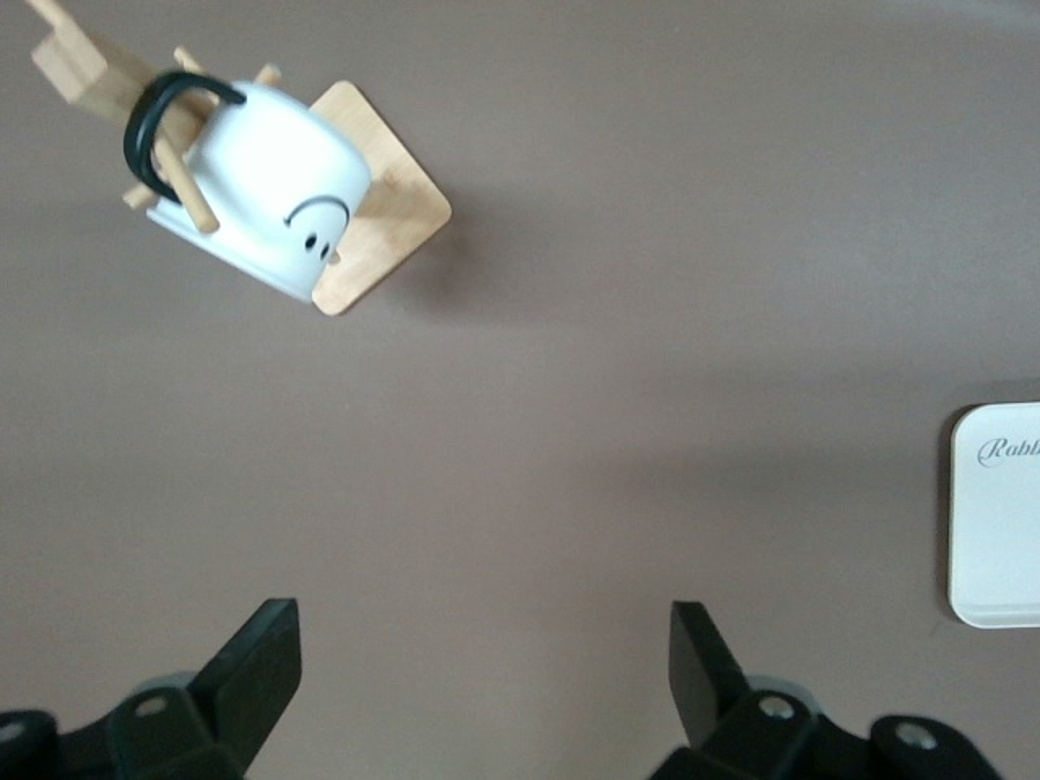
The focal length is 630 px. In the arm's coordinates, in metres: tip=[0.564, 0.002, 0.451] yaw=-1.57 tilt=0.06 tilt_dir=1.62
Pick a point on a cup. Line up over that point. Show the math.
Cup: pixel (283, 179)
Going straight down, the gripper lands at: (543, 418)
Error right in the image ≈ -0.117 m
Error up in the image ≈ 0.160 m
Image right, in the arm's axes = (cos(yaw), sin(yaw)) = (cos(-1.57), sin(-1.57)) = (0.001, -1.000)
Image up, in the arm's axes = (-sin(yaw), cos(yaw)) = (1.000, 0.001)
Move = error right · image right + error up · image up = -0.117 · (0.001, -1.000) + 0.160 · (1.000, 0.001) = (0.160, 0.117) m
New position = tip + move = (0.564, 0.002) + (0.160, 0.117) = (0.724, 0.119) m
Distance to move = √(0.160² + 0.117²) = 0.198 m
Already lined up (within 0.02 m)? 0.198 ≥ 0.02, so no
